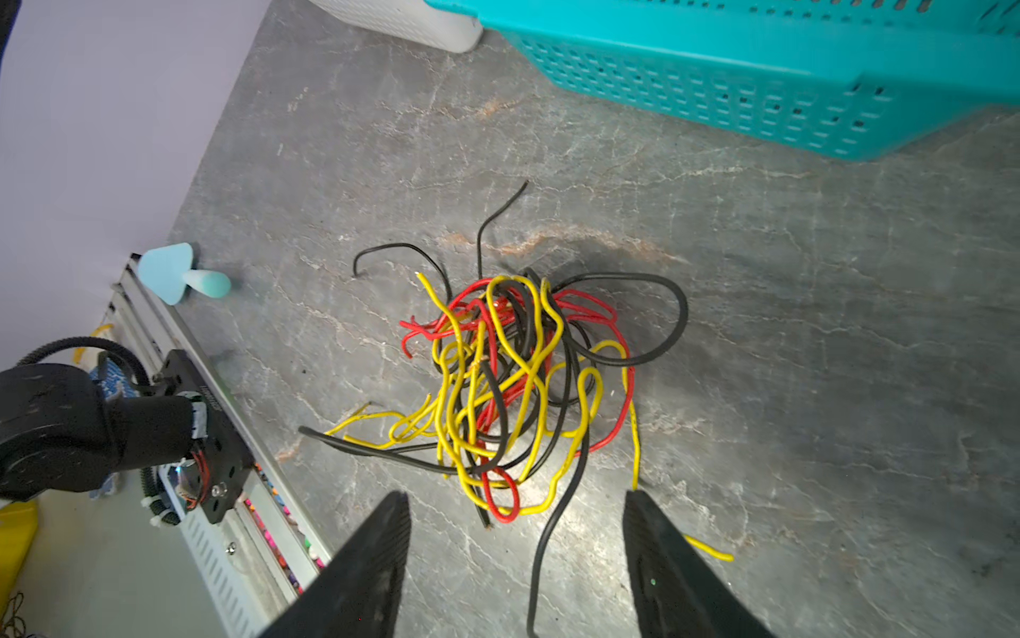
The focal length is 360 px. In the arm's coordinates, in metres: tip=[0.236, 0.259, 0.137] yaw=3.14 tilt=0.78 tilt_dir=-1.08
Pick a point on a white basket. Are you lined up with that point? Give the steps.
White basket: at (462, 27)
Where the gripper would land if it went straight down: (605, 442)
Error right in the picture: about -0.084 m
Error up in the picture: about 0.277 m
Picture right, in the arm's axes = (cos(yaw), sin(yaw)) = (cos(3.14), sin(3.14)) = (-1.000, 0.002)
Picture up, in the arm's axes = (-sin(yaw), cos(yaw)) = (-0.002, -1.000)
Move = error right * picture right + error up * picture up = -0.084 * (-1.000, 0.002) + 0.277 * (-0.002, -1.000) = (0.083, -0.277) m
Target = tip + move = (0.236, 0.259) + (0.083, -0.277) = (0.319, -0.018) m
Distance to move = sqrt(0.083^2 + (-0.277)^2) = 0.289 m
Lined up (within 0.02 m)? 0.289 >= 0.02, so no
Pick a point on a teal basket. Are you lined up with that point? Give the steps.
Teal basket: at (837, 78)
Where the gripper would land if it went straight down: (605, 442)
Error right in the picture: about 0.089 m
Error up in the picture: about 0.105 m
Picture right, in the arm's axes = (cos(yaw), sin(yaw)) = (cos(3.14), sin(3.14)) = (-1.000, 0.002)
Picture up, in the arm's axes = (-sin(yaw), cos(yaw)) = (-0.002, -1.000)
Move = error right * picture right + error up * picture up = 0.089 * (-1.000, 0.002) + 0.105 * (-0.002, -1.000) = (-0.089, -0.105) m
Target = tip + move = (0.236, 0.259) + (-0.089, -0.105) = (0.147, 0.154) m
Distance to move = sqrt((-0.089)^2 + (-0.105)^2) = 0.138 m
Lined up (within 0.02 m)? 0.138 >= 0.02, so no
